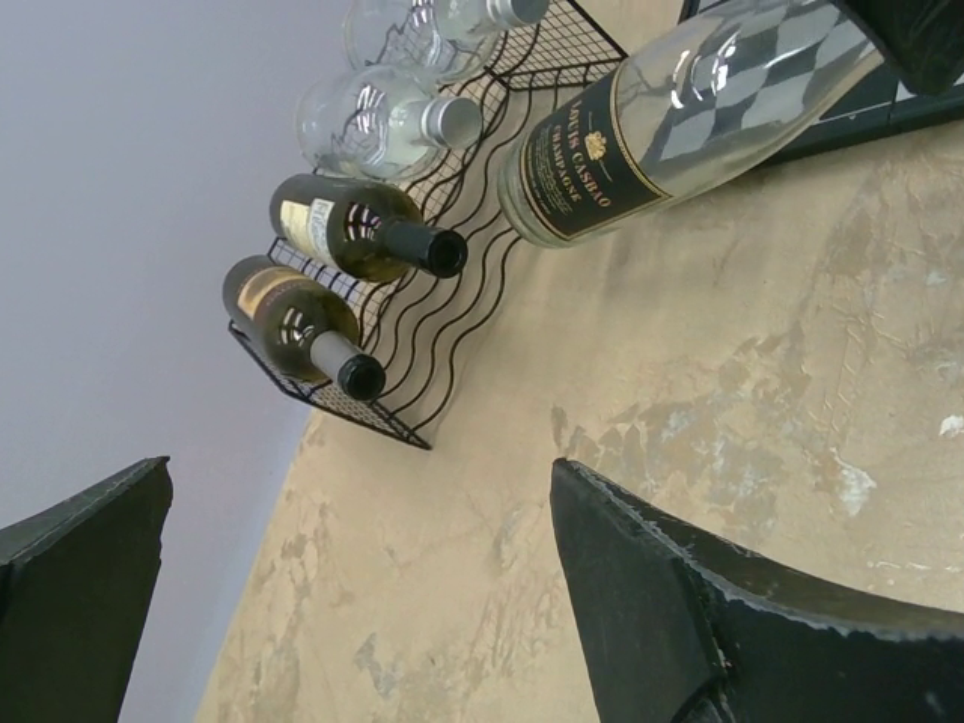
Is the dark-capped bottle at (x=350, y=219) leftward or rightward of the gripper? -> left
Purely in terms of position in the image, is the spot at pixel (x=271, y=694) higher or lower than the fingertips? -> lower
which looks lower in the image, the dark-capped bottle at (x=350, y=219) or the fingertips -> the fingertips
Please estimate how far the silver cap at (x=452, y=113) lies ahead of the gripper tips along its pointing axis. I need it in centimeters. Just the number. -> 32.7
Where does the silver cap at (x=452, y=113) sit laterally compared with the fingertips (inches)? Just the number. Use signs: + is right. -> 1.9
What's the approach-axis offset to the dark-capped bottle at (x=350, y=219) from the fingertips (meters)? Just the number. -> 0.311
